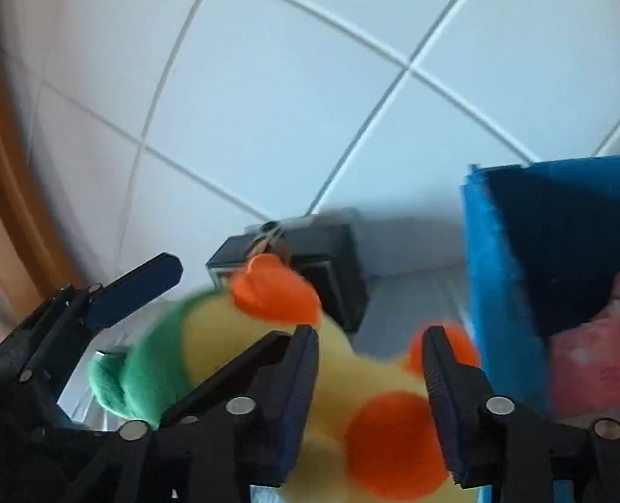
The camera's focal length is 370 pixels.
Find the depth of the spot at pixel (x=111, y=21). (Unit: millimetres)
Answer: 575 mm
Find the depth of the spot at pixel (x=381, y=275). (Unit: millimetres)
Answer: 780 mm
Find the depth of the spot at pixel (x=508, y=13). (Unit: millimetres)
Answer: 451 mm
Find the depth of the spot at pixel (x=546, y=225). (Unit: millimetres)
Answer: 414 mm
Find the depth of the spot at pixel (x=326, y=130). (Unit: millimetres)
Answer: 638 mm
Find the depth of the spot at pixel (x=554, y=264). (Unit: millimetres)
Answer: 433 mm
